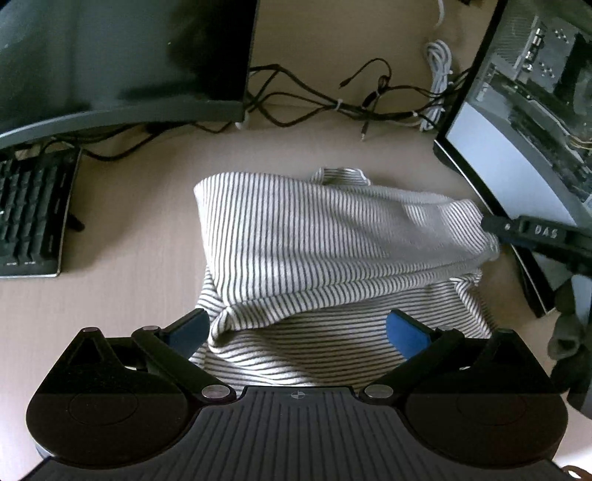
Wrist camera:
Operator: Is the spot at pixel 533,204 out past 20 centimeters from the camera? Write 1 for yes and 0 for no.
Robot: 1
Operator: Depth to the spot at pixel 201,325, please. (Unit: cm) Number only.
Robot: 12.2
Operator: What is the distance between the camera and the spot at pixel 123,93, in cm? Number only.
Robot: 16.5
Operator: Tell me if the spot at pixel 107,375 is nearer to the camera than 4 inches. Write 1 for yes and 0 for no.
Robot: 1
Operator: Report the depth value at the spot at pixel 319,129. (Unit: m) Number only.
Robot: 0.394
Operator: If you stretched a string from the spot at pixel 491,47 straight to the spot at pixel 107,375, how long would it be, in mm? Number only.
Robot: 539
